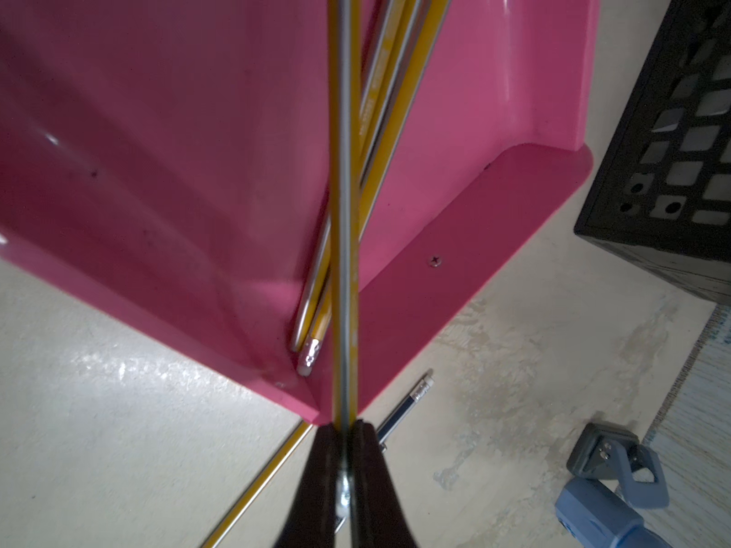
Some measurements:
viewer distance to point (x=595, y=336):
302 mm.
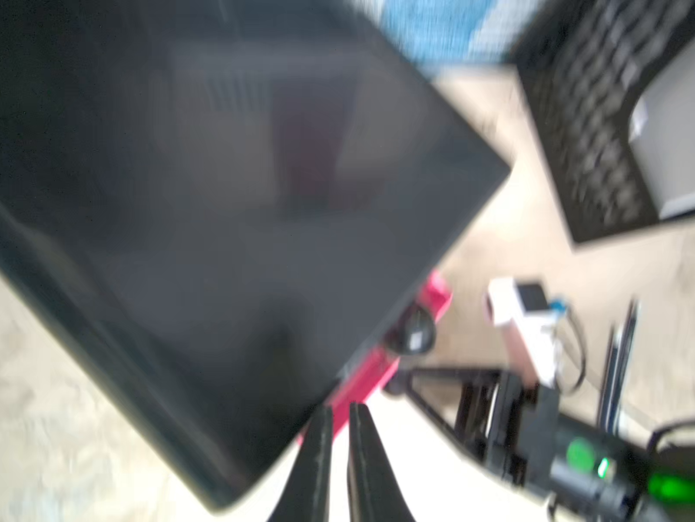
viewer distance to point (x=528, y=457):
173 mm.
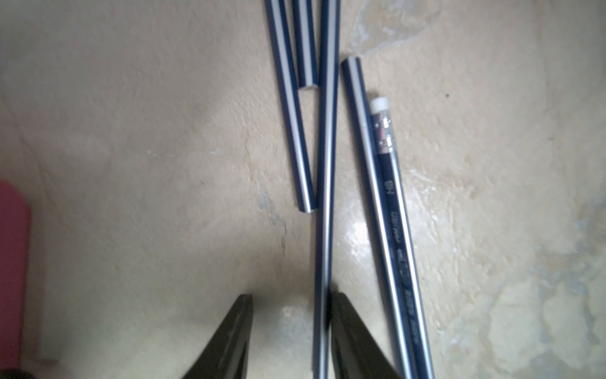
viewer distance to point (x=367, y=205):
83 mm.
